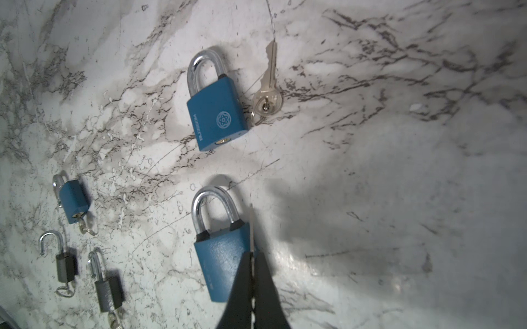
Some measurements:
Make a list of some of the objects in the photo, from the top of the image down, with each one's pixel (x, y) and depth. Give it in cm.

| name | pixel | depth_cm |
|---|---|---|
| silver key | [267, 101] | 11.3 |
| blue padlock | [215, 111] | 11.6 |
| blue padlock | [70, 196] | 20.6 |
| silver key | [83, 228] | 20.9 |
| blue padlock | [219, 253] | 11.8 |
| black padlock | [66, 262] | 22.7 |
| black padlock | [109, 291] | 18.6 |

